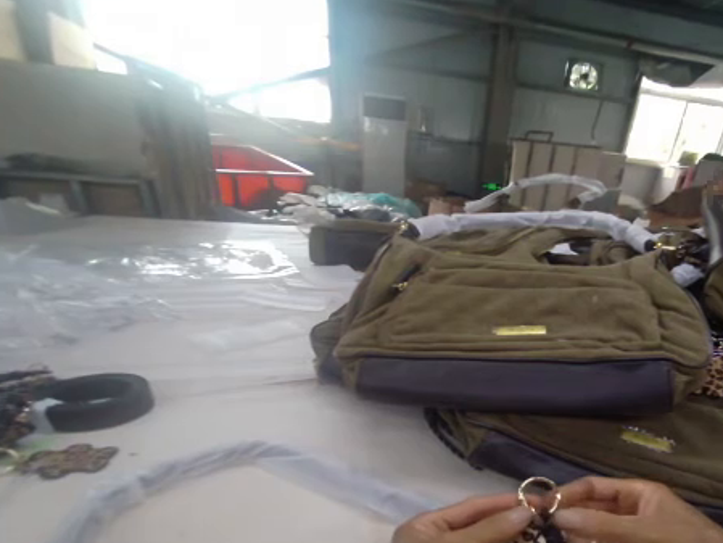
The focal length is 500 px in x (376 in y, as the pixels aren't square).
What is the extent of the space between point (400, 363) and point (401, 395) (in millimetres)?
36

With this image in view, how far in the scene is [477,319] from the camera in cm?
43.8

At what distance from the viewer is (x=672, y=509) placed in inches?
9.25

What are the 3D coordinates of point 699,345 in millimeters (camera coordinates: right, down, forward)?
(262, 71, 339)

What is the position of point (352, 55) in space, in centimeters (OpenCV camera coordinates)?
(3.3, -313.8, 661.3)

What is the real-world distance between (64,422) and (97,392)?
0.152 feet

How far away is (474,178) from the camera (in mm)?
8210

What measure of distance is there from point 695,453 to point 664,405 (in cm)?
8.0

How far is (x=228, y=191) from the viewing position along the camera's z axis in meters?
5.831

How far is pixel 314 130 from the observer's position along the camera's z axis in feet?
26.175

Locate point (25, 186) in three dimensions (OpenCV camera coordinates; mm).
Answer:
(-1171, -375, 2451)

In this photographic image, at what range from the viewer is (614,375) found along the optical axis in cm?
34.2

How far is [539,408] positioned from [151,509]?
0.312 meters

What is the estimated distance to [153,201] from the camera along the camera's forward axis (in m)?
2.485

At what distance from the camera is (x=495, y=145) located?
22.948 feet

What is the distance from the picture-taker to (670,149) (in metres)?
7.269
